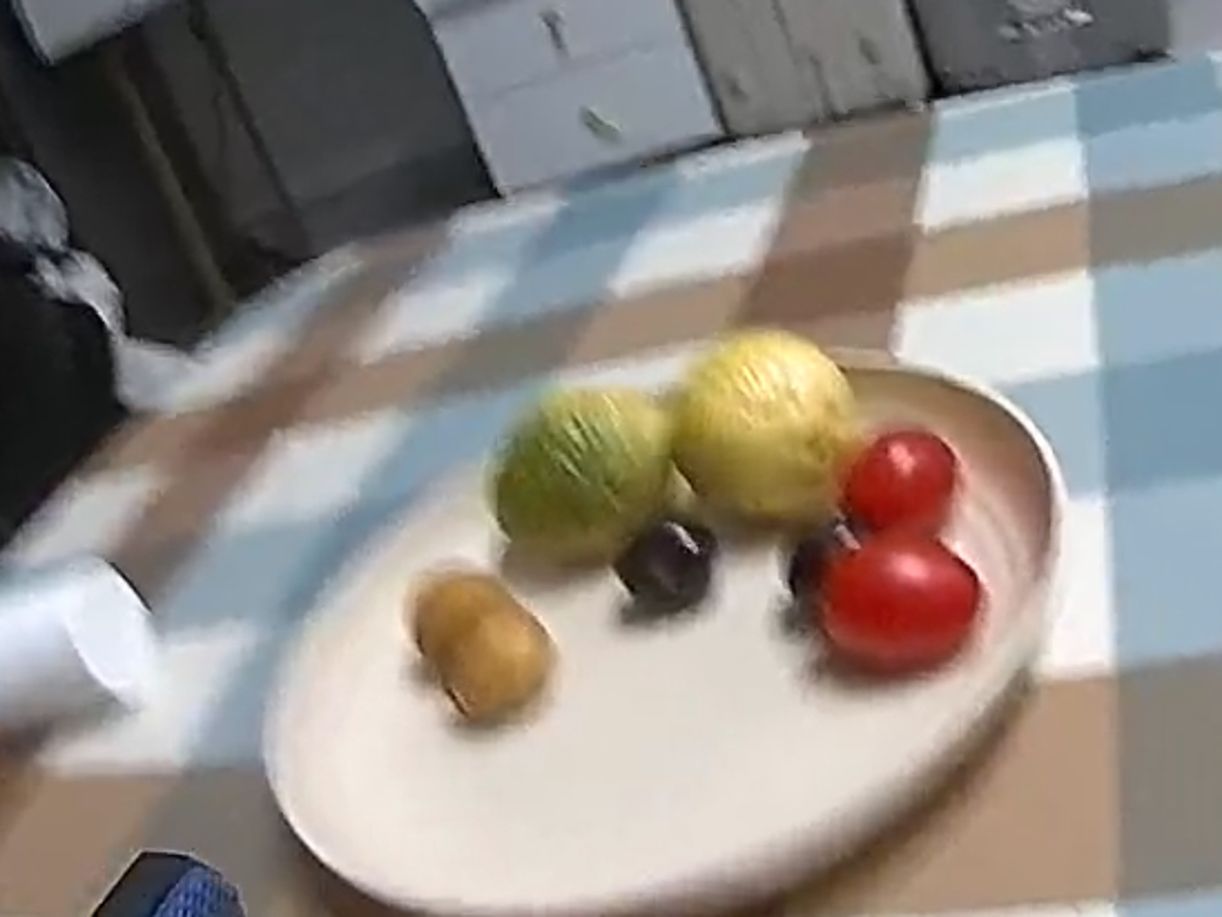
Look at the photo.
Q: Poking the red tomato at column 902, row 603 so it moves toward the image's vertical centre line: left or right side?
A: right
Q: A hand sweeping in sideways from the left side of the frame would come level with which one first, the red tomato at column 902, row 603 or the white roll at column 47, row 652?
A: the white roll
